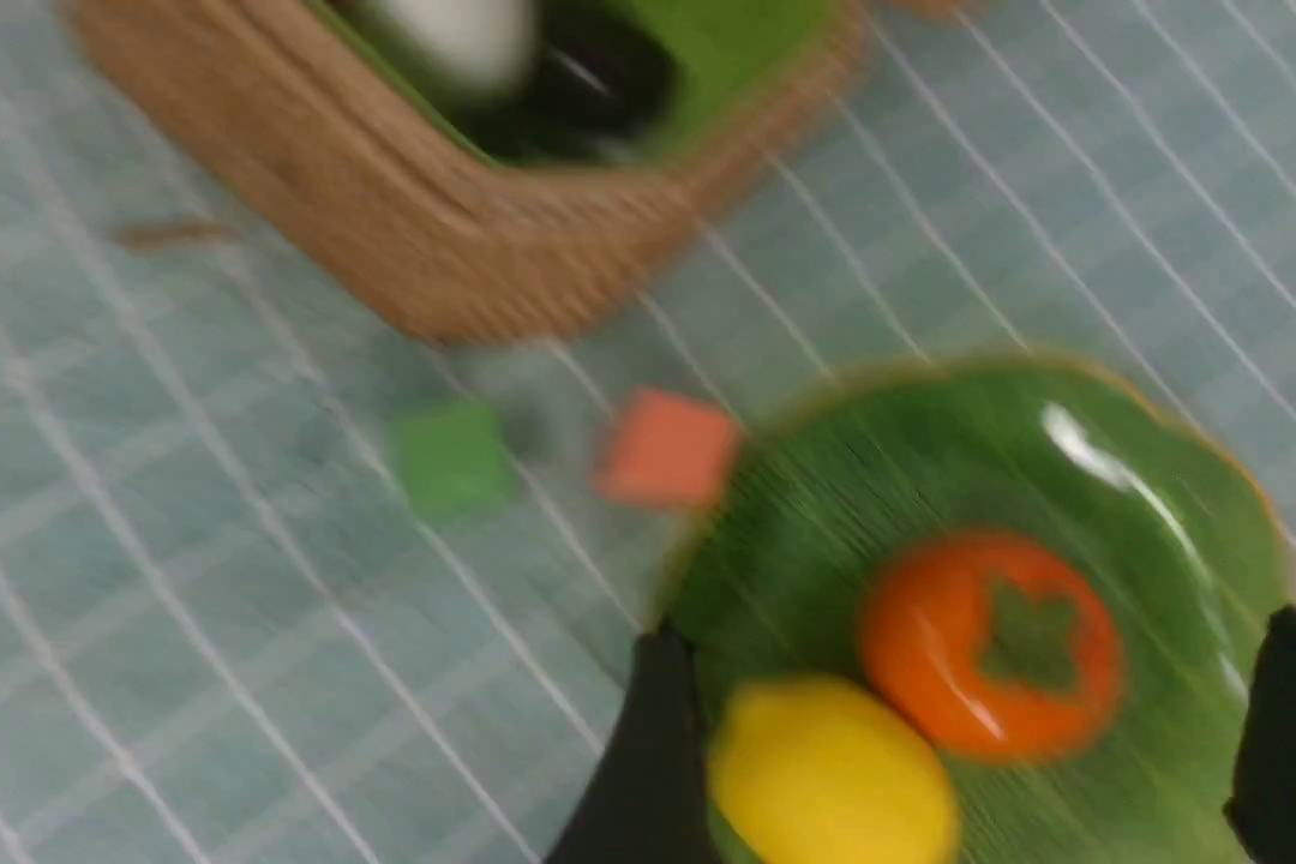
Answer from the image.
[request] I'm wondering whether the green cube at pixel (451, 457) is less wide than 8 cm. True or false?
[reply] True.
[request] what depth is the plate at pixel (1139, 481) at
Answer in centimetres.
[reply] Around 41.3 cm.
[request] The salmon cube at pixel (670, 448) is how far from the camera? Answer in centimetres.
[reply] Estimated at 37.9 cm.
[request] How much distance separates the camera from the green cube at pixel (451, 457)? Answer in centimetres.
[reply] The depth is 36.7 cm.
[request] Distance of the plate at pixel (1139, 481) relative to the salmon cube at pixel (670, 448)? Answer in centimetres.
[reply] I get 18.4 cm.
